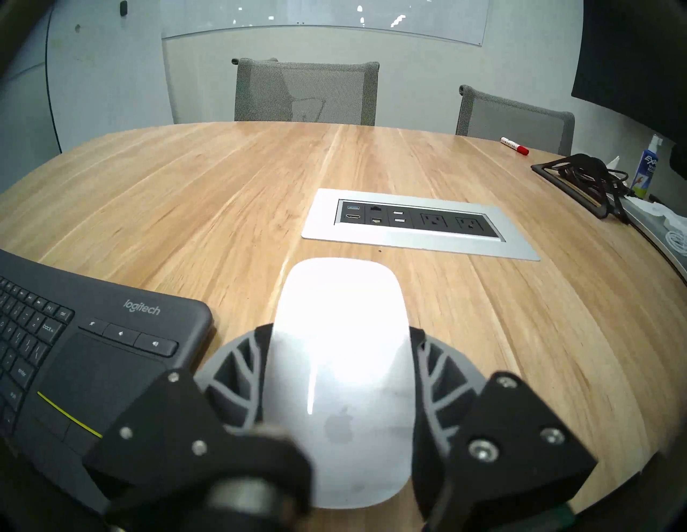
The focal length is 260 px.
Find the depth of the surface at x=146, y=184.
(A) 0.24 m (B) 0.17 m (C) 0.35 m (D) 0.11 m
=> (C) 0.35 m
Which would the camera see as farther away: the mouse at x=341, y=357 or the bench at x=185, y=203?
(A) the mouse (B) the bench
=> (B) the bench
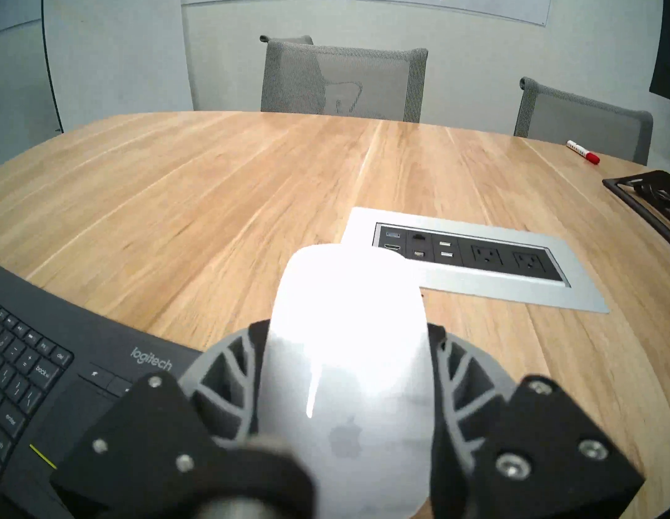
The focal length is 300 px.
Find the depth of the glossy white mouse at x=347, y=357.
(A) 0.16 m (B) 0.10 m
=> (B) 0.10 m
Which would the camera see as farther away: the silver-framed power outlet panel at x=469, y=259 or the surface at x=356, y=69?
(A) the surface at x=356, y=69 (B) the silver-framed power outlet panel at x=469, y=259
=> (A) the surface at x=356, y=69
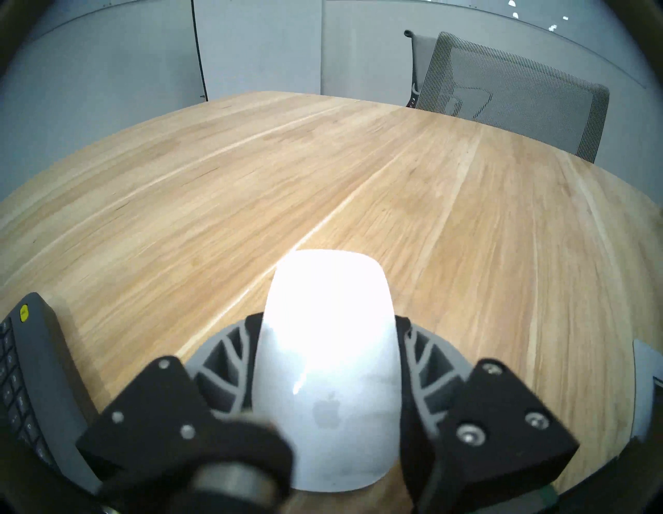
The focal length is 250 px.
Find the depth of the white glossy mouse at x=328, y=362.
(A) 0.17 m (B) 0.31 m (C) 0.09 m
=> (C) 0.09 m
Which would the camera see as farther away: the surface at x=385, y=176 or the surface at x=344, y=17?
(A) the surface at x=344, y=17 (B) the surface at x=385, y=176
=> (A) the surface at x=344, y=17
